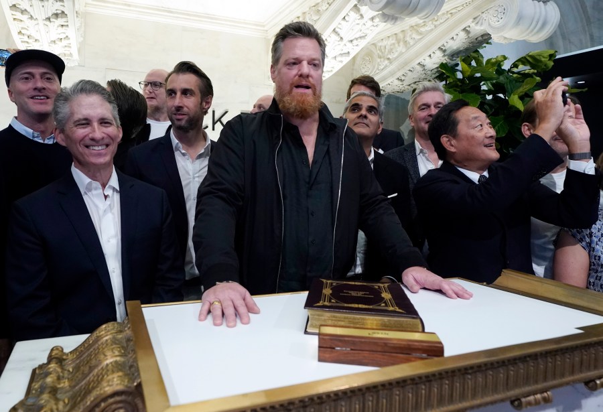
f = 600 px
[request] Estimate, in the real 3D scene, the distance from the wooden box with gold trim at pixel <376, 346> to the gold embossed book cover at pixel <360, 307>. Measure in meters.
[reply] 0.13m.
[request] So how far away from us is the wooden box with gold trim at pixel <376, 346> in this picture (meters)?
[reply] 1.07m.
[request] Report the depth value at the black zip-up jacket. Measure in meters.
[reply] 1.74m.
[request] Is pixel <27, 57> nearer to the point the photo was taken from than the gold embossed book cover?
[reply] No.
